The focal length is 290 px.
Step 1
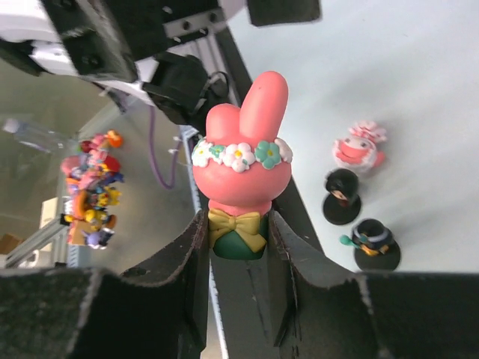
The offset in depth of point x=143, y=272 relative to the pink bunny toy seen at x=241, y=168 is -4 centimeters.
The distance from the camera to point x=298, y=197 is 39 centimeters.
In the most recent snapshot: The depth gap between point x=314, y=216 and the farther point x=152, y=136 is 27 centimeters.
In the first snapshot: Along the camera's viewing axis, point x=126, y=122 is 72 centimeters out.
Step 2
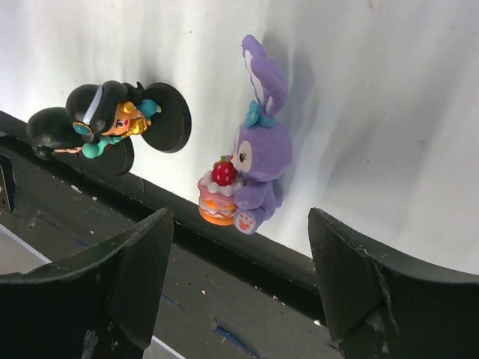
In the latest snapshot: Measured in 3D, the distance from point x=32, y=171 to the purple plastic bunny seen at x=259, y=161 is 28 centimeters.
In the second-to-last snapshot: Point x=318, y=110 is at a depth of 42 centimeters.
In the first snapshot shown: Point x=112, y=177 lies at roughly 63 centimeters from the camera.
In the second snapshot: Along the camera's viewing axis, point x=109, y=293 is 8 centimeters out.
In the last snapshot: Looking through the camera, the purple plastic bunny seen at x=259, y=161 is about 14 centimeters away.
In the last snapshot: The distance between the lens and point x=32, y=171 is 30 centimeters.
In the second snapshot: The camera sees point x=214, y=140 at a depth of 19 centimeters.
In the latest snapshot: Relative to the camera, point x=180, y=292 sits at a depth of 24 centimeters.
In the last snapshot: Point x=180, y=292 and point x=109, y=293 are 18 centimeters apart.
